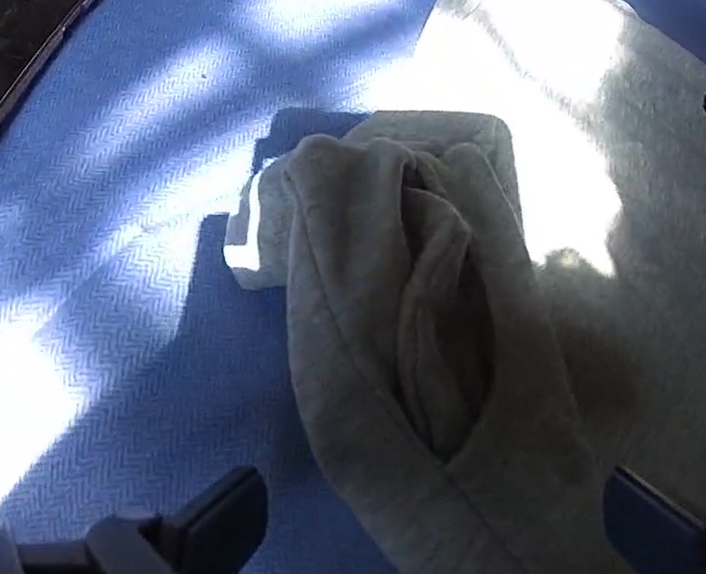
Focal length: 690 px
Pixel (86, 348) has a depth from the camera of 19.6 cm.
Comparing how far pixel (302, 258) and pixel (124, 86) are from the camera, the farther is pixel (124, 86).
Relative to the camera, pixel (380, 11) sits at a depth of 34.4 cm.
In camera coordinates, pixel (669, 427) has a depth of 23.6 cm.
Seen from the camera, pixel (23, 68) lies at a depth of 23.5 cm.
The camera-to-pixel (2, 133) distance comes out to 22.7 cm.
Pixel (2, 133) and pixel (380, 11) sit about 20.4 cm from each other.
